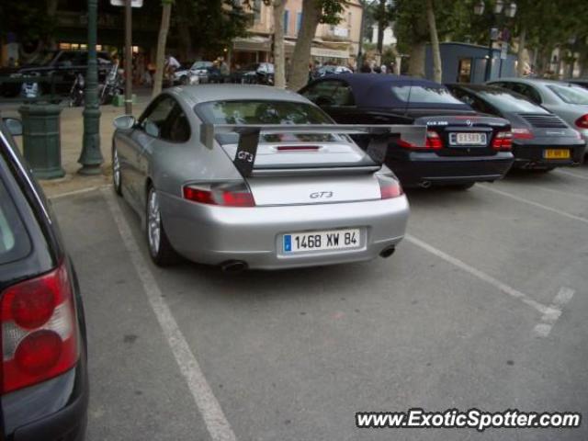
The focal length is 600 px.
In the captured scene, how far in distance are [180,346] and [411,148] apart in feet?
13.2

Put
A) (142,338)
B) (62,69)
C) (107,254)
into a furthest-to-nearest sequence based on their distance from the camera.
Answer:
(62,69)
(107,254)
(142,338)

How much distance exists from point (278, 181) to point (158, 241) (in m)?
1.17

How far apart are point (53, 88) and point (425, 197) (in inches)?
537

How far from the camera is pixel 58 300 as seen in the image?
187 cm

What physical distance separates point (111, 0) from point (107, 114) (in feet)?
20.3

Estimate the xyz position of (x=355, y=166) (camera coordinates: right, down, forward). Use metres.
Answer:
(0.43, -0.38, 4.18)

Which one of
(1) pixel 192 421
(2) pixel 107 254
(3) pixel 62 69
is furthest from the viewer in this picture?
(3) pixel 62 69

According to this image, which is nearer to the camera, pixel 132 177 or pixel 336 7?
pixel 132 177

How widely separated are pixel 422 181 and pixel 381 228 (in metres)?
2.71

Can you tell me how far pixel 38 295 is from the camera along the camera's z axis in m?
1.79

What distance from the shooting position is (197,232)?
389 centimetres

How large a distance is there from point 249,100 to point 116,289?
1.92 m

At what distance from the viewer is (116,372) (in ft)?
10.3

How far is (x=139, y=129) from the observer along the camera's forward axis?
18.8 feet

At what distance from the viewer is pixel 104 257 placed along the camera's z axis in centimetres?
494

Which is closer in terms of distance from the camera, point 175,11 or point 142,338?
point 142,338

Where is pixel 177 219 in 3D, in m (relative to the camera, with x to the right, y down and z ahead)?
(-0.79, -0.01, 4.04)

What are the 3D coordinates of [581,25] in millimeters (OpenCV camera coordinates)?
(15129, -10288, 31359)

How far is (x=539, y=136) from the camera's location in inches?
339

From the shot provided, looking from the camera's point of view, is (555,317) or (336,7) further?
(336,7)

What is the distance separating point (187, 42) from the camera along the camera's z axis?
33.3m

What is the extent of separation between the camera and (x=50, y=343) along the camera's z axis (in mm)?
1870
